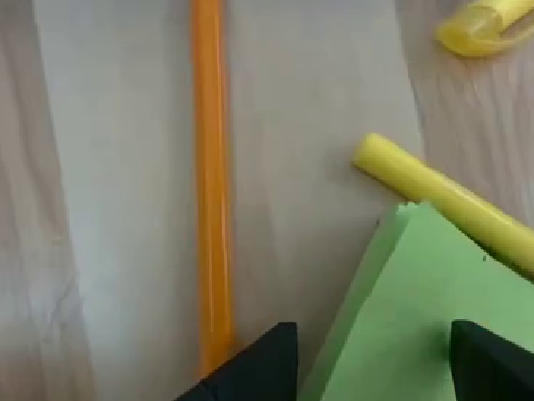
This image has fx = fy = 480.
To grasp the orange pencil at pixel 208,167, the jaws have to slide left.
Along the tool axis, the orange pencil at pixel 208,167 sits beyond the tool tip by 0.012 m.
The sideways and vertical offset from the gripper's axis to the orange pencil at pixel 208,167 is 0.038 m left and 0.038 m up.
